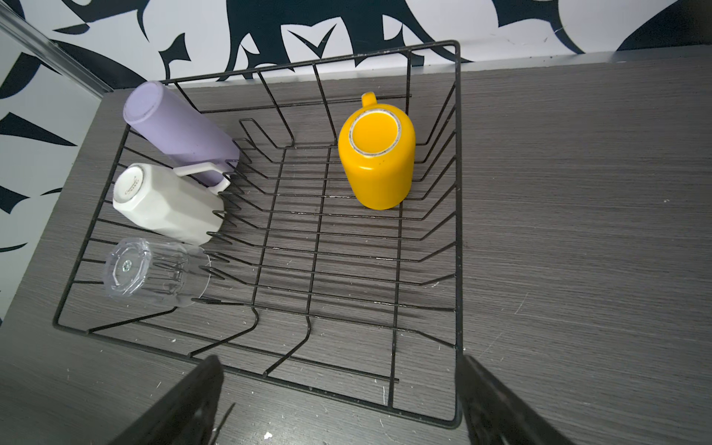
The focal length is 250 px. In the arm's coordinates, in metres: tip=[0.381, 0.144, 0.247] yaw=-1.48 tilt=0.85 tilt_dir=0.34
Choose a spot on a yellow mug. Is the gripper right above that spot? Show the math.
Yellow mug: pixel (376, 136)
Spot straight below the gripper: (394, 337)
Offset right in the image ≈ 0.005 m (measured in the arm's xy plane; from this camera angle, the point appears left of the landing spot)
Offset up in the image ≈ 0.176 m
Image right, in the arm's axes = (cos(yaw), sin(yaw)) = (cos(-1.48), sin(-1.48)) = (0.091, -0.996)
Image up, in the arm's axes = (-sin(yaw), cos(yaw)) = (0.996, 0.091)
Move = offset right × image right + offset up × image up = 0.005 × (0.091, -0.996) + 0.176 × (0.996, 0.091) = (0.176, 0.011) m
Goal = tip + move = (0.381, 0.144) + (0.176, 0.011) = (0.557, 0.155) m
Length of the move = √(0.176² + 0.011²) = 0.176 m
Lined up (within 0.02 m)? 0.176 ≥ 0.02, so no
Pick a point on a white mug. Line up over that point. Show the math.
White mug: pixel (161, 200)
Spot straight below the gripper: (394, 337)
Offset right in the image ≈ -0.246 m
Offset up in the image ≈ 0.138 m
Image right, in the arm's axes = (cos(yaw), sin(yaw)) = (cos(-1.48), sin(-1.48)) = (0.091, -0.996)
Image up, in the arm's axes = (-sin(yaw), cos(yaw)) = (0.996, 0.091)
Move = offset right × image right + offset up × image up = -0.246 × (0.091, -0.996) + 0.138 × (0.996, 0.091) = (0.115, 0.258) m
Goal = tip + move = (0.381, 0.144) + (0.115, 0.258) = (0.496, 0.402) m
Length of the move = √(0.115² + 0.258²) = 0.282 m
Lined up already (within 0.02 m)? 0.282 ≥ 0.02, so no
